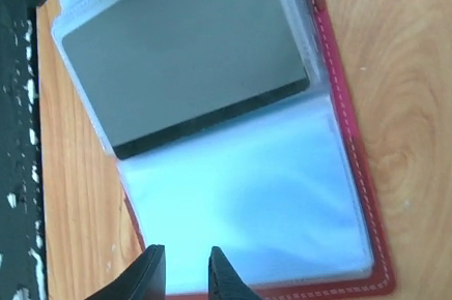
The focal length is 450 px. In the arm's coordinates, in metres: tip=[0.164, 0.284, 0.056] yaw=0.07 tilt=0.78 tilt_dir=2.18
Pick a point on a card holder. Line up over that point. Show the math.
Card holder: pixel (249, 184)
Where the gripper would land: (221, 232)
Error right in the image: about 0.012 m
Error up in the image: about 0.021 m
Image right, in the arm's axes = (cos(yaw), sin(yaw)) = (cos(0.07), sin(0.07)) = (0.998, 0.070)
Image up, in the arm's axes = (-sin(yaw), cos(yaw)) = (-0.070, 0.998)
Move = error right * image right + error up * image up = 0.012 * (0.998, 0.070) + 0.021 * (-0.070, 0.998) = (0.011, 0.022) m
New position = tip + move = (0.164, 0.284) + (0.011, 0.022) = (0.175, 0.306) m
Distance to move = sqrt(0.011^2 + 0.022^2) = 0.025 m
Lined up before the move (within 0.02 m)? 0.025 >= 0.02, so no
